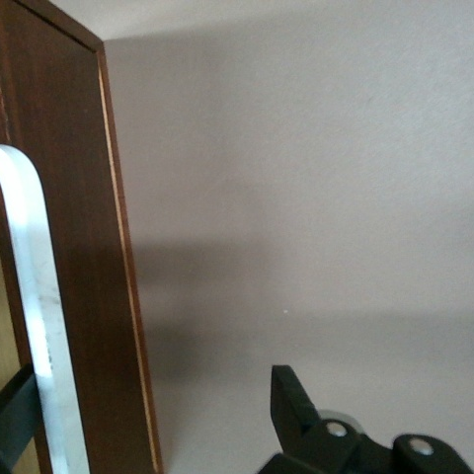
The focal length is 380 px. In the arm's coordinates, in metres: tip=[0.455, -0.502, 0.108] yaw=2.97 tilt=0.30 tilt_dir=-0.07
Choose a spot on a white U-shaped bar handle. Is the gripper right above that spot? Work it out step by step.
White U-shaped bar handle: at (25, 202)
Where the gripper would land: (216, 308)
Gap right in the picture ≈ -0.031 m
Gap up in the picture ≈ 0.080 m
Picture right, in the arm's axes = (cos(yaw), sin(yaw)) = (cos(2.97), sin(2.97)) = (-0.985, 0.171)
Picture up, in the arm's axes = (-sin(yaw), cos(yaw)) = (-0.171, -0.985)
Move = gap right · picture right + gap up · picture up = -0.031 · (-0.985, 0.171) + 0.080 · (-0.171, -0.985) = (0.017, -0.084) m
Target = tip + move = (0.455, -0.502) + (0.017, -0.084) = (0.472, -0.586) m
Length of the move = √(0.017² + (-0.084)²) = 0.086 m
Lined up (within 0.02 m)? 0.086 ≥ 0.02, so no
